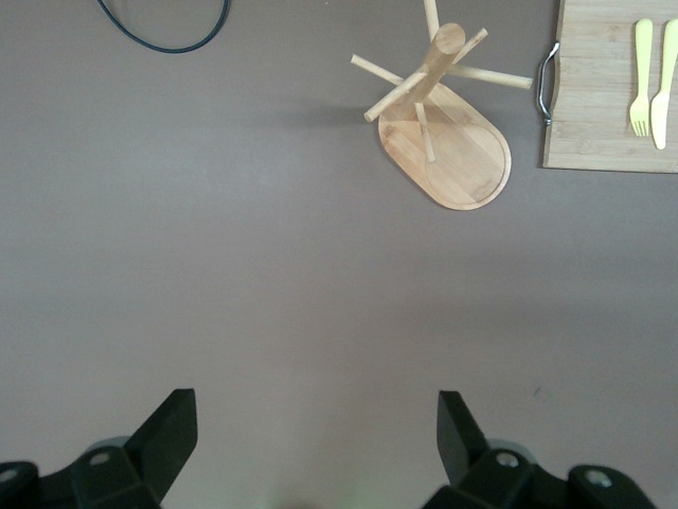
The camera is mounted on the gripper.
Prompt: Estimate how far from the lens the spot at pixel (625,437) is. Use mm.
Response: Approximately 675 millimetres.

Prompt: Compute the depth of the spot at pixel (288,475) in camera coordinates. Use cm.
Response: About 70.3 centimetres.

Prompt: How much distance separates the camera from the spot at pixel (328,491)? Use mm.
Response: Maybe 705 millimetres.

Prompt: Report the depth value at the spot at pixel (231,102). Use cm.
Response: The spot at pixel (231,102) sits about 62.1 centimetres away.

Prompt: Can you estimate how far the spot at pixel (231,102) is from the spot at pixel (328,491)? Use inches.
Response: I get 26.0 inches.

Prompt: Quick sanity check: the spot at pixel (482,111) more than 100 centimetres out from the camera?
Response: No.

